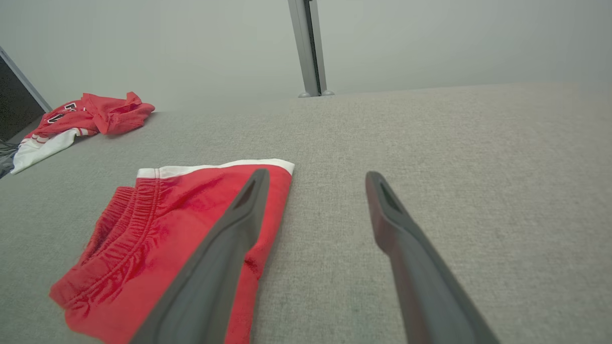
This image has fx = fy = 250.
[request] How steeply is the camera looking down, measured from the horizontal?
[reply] approx. 42 degrees
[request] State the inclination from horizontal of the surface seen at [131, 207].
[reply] approx. 13 degrees
